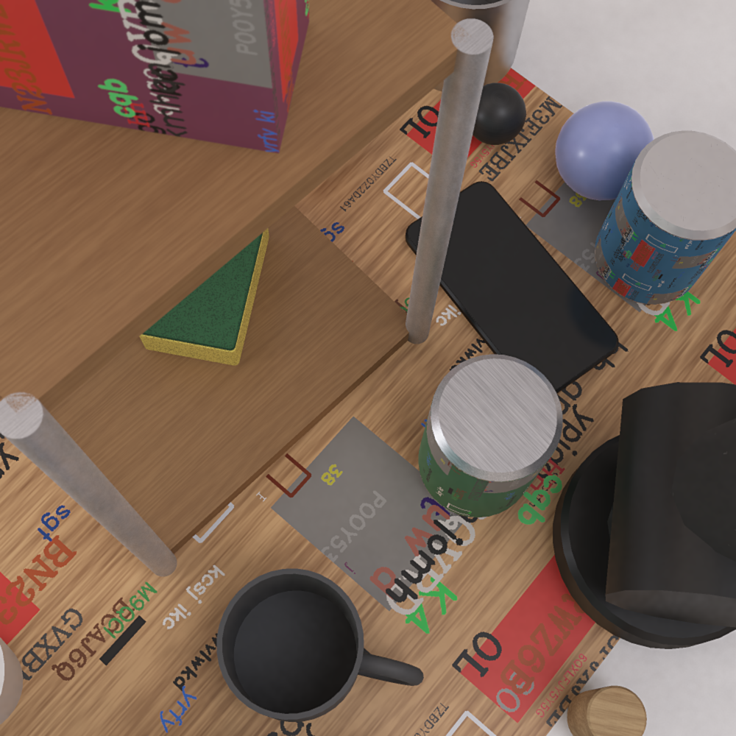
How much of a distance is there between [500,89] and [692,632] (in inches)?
14.89

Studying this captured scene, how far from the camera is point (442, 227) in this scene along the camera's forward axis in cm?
57.2

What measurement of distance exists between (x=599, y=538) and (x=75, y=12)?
447 millimetres

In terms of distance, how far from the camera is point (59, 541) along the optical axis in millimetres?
690

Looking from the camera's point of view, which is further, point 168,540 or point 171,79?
point 168,540

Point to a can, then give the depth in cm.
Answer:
(488, 434), 60.5 cm

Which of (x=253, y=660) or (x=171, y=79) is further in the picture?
(x=253, y=660)

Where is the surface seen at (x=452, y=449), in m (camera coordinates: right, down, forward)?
(0.046, 0.045, 0.602)

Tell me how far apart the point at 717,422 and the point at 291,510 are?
0.273 meters

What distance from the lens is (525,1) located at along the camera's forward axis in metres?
0.731

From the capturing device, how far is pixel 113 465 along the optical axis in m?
0.690

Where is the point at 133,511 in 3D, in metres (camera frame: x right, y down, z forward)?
(-0.116, 0.071, 0.544)

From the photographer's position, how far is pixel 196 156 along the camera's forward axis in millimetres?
410

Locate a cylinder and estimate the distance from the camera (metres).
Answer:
[607, 713], 0.608 metres

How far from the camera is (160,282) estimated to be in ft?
1.290

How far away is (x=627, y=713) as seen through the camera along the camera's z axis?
60.8cm

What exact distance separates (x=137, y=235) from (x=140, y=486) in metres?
0.318

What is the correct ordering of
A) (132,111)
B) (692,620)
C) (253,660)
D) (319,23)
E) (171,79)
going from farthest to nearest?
(253,660), (692,620), (319,23), (132,111), (171,79)

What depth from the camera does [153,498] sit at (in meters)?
0.684
